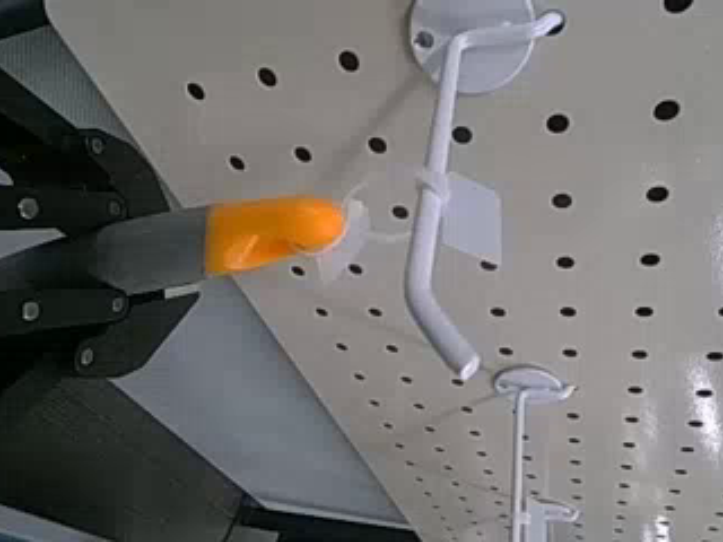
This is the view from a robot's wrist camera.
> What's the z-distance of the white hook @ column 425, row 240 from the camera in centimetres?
8.0 centimetres.
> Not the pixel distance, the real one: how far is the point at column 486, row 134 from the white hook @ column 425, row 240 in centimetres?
8.4 centimetres.
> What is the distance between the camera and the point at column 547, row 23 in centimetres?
12.0 centimetres.
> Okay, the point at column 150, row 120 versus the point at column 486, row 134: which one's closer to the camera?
The point at column 486, row 134.
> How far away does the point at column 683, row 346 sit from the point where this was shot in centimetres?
19.3 centimetres.
